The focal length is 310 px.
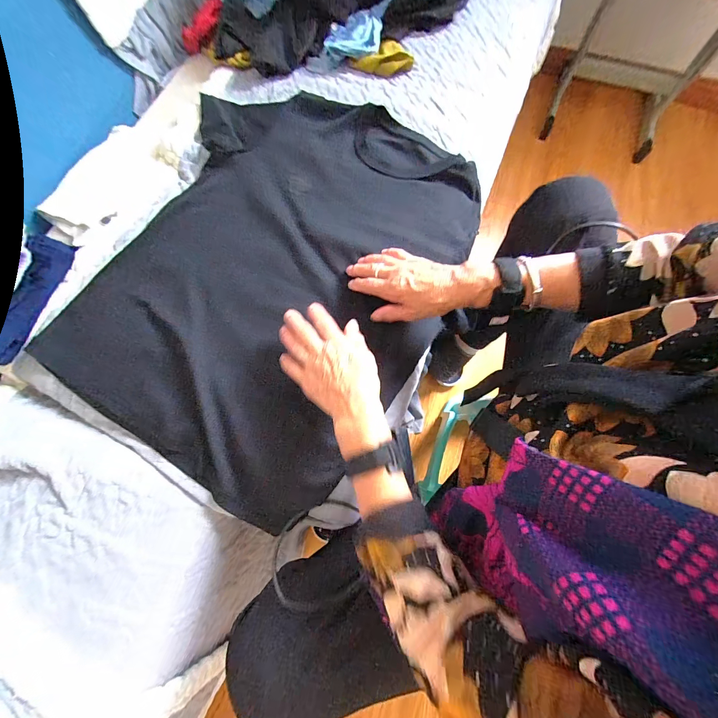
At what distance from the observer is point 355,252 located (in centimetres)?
49.1

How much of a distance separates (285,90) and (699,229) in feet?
2.287

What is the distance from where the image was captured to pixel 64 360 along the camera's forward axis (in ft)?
1.421

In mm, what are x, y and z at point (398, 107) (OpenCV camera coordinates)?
(73, -465, 584)

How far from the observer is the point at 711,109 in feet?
3.278

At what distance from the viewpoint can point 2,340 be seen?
429 mm

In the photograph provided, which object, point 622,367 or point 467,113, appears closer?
point 622,367

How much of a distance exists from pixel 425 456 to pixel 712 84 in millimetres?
1389

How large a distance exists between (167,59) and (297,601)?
987 mm

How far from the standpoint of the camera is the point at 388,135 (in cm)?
55.7

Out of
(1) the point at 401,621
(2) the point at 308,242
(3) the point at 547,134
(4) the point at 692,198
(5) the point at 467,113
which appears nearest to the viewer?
(1) the point at 401,621

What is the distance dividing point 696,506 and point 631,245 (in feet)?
0.954

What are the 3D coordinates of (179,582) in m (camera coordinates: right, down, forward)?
(-0.231, 0.287, 0.403)

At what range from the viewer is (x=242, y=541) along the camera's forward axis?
0.502 metres

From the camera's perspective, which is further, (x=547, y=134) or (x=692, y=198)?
(x=692, y=198)

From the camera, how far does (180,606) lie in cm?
40.3

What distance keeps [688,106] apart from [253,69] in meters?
1.305

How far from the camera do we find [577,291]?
36.0cm

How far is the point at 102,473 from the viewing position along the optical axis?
16.35 inches

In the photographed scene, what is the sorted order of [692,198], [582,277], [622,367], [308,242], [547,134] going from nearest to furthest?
[622,367] < [582,277] < [308,242] < [547,134] < [692,198]

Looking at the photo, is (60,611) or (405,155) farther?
(405,155)

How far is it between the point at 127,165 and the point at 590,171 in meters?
1.492

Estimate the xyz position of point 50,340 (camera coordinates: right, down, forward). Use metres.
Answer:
(-0.439, -0.026, 0.446)
